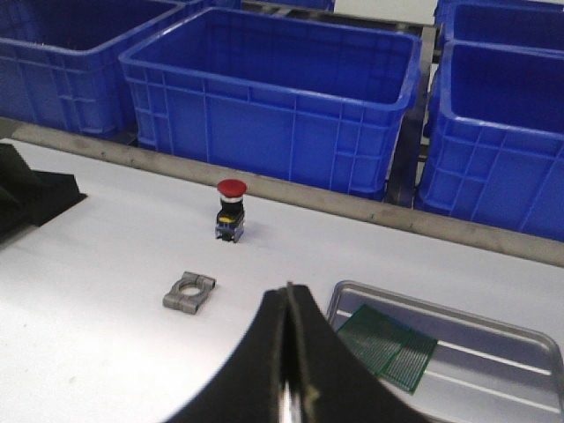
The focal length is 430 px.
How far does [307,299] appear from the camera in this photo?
0.104 m

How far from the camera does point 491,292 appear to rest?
0.520 meters

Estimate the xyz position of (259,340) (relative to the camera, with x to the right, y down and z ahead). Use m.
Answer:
(-0.005, 0.027, 0.086)

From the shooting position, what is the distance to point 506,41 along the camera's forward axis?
92.0 centimetres

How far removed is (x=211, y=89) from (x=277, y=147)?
4.85 inches

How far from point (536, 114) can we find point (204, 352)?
2.177 feet

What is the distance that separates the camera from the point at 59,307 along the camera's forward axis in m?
0.446

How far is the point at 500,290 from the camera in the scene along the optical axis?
524mm

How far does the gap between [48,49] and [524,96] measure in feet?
2.497

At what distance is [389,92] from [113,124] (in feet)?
1.638

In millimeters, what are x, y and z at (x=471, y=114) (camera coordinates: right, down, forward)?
(329, -156, 766)

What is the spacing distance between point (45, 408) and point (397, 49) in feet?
2.353

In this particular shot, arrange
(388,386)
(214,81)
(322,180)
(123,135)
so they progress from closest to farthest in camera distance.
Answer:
(388,386) < (214,81) < (322,180) < (123,135)

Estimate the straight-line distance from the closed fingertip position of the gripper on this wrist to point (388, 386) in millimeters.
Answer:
318

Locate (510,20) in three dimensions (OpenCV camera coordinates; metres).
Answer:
(0.466, -0.376, 0.901)

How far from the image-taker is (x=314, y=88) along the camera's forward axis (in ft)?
2.795

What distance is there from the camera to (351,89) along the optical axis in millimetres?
832

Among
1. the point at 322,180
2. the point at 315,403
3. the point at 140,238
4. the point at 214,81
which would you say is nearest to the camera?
the point at 315,403

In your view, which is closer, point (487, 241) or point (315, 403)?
point (315, 403)

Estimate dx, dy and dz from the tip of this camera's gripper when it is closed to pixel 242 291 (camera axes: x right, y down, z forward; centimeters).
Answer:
(-4.9, 6.9, 37.0)

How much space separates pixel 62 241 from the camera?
540 mm

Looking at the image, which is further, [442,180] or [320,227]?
[320,227]

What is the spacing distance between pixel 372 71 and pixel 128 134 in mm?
453

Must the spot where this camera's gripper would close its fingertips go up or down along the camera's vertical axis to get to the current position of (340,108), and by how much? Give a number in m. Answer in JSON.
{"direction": "up", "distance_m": 0.153}

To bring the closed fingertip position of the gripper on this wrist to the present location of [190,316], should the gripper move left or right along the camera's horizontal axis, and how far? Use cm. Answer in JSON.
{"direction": "left", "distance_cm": 9.9}

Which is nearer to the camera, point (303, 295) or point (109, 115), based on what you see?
point (303, 295)

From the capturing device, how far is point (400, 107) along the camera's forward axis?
0.537 m
